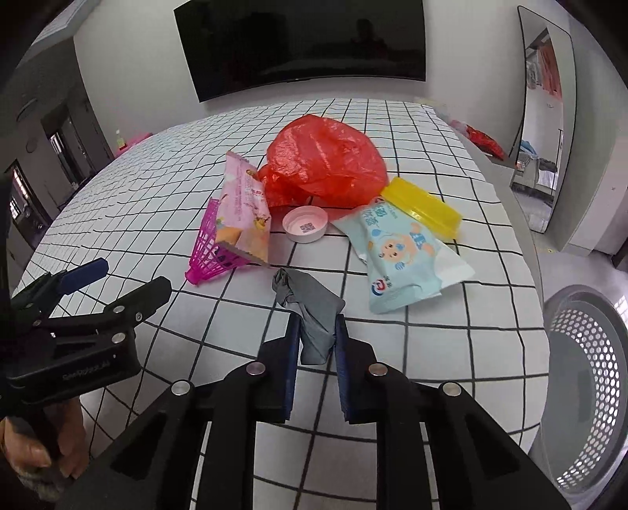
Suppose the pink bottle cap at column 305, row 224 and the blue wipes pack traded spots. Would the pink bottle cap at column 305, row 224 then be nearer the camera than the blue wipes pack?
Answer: yes
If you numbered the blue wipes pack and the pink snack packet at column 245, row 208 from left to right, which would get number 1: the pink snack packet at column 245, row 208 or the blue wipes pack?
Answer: the pink snack packet
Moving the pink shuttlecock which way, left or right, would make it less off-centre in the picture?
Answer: right
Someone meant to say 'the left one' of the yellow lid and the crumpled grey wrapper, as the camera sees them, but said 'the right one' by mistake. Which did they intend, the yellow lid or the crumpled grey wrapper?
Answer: the crumpled grey wrapper
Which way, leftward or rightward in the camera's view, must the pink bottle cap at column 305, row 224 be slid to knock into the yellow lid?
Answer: rightward
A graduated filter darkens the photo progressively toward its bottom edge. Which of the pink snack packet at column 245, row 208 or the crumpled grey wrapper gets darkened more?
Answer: the crumpled grey wrapper
